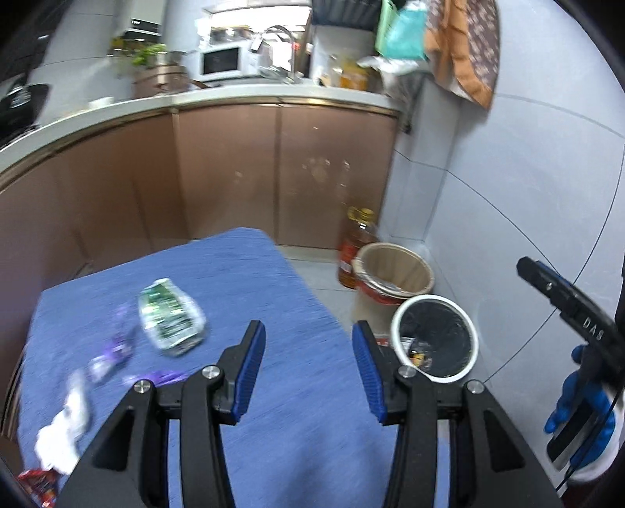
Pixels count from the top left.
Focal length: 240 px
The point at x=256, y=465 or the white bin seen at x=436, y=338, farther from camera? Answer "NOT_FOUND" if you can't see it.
The white bin seen at x=436, y=338.

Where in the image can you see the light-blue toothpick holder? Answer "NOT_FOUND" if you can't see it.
NOT_FOUND

